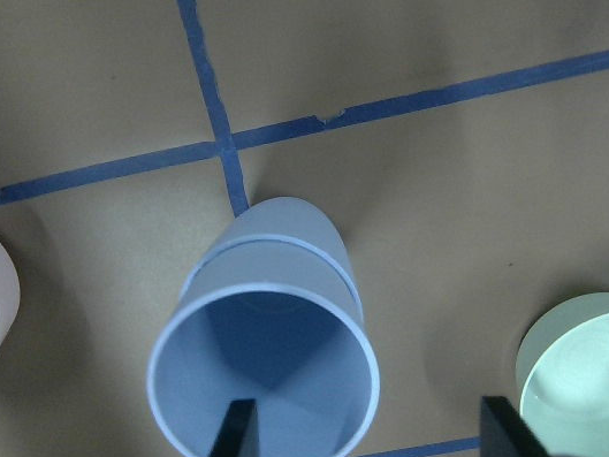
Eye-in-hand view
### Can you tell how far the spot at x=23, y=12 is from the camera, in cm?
Along the camera's viewing axis, the spot at x=23, y=12 is 29.1 cm out.

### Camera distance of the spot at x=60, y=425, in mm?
Measured from the camera, the spot at x=60, y=425 is 378 mm away.

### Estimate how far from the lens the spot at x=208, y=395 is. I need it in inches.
The spot at x=208, y=395 has a depth from the camera of 8.5 in.

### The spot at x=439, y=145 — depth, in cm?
In this image, the depth of the spot at x=439, y=145 is roughly 30.1 cm.

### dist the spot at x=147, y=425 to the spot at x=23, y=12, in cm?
Taking depth into account, the spot at x=147, y=425 and the spot at x=23, y=12 are 26.8 cm apart.

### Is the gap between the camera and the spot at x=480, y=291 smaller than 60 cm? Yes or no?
Yes

